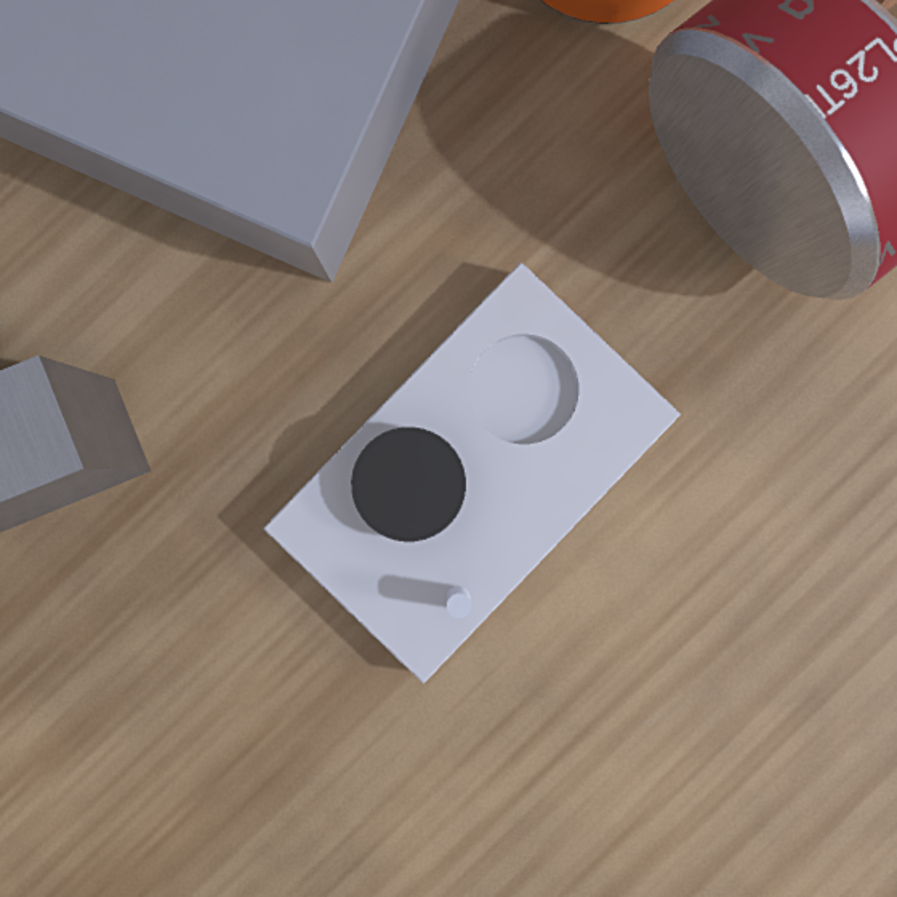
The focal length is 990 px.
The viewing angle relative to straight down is 2°.
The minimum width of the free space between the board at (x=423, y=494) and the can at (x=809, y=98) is 4.7 cm.
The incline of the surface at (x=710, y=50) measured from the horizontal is 60°.
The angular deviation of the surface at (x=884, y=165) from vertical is 62°.
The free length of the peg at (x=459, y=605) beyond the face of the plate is 2.0 cm.
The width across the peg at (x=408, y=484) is 3.2 cm.
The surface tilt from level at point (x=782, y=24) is 31°.
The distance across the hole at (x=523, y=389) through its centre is 3.2 cm.
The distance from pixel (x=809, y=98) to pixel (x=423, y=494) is 13.8 cm.
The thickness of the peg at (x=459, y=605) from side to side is 0.7 cm.
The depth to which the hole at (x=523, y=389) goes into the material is 0.5 cm.
